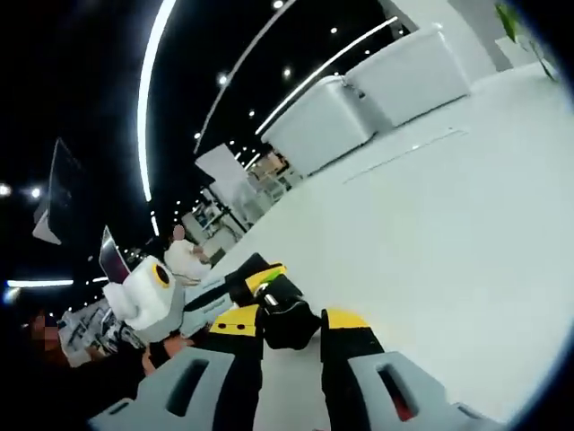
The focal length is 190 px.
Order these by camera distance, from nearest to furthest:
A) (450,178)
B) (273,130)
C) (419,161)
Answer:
(450,178) < (419,161) < (273,130)

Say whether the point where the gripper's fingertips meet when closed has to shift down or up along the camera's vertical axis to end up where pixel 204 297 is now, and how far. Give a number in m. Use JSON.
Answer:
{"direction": "down", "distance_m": 0.035}

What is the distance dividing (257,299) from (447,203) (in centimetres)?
18.7

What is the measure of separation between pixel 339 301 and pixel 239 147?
5363 mm

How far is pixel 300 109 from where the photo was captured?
2.038 feet

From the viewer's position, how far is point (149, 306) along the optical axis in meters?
0.115

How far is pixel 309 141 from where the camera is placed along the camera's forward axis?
0.717 m

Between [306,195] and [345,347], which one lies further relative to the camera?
[306,195]

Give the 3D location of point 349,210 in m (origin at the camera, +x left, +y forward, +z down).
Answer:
(-0.079, 0.268, -0.008)

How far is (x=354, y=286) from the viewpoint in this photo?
14.0 centimetres

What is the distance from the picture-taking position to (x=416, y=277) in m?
0.104

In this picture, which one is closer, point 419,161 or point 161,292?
point 161,292

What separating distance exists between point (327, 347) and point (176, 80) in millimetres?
3307

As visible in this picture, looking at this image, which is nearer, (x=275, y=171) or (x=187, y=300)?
(x=187, y=300)

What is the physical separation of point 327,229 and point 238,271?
13.7 centimetres

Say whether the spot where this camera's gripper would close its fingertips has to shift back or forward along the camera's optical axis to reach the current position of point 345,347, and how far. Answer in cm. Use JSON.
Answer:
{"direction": "back", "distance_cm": 6.5}

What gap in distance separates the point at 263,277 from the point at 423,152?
29.8cm

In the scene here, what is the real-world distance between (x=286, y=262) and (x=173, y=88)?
10.721ft

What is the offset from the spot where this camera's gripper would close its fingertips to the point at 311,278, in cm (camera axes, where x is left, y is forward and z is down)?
(-0.6, 6.3, 1.1)

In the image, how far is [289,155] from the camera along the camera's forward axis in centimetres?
81.5

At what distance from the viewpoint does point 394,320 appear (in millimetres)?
90

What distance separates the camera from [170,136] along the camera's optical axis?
2.977 meters

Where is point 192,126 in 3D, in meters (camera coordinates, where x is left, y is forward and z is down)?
(2.161, 3.240, -1.889)

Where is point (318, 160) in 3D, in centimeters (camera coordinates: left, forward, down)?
(-10.0, 76.9, -23.4)

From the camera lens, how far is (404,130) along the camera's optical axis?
42.2 cm

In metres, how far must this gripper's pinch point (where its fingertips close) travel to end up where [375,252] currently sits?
0.071

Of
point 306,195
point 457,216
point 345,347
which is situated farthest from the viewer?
point 306,195
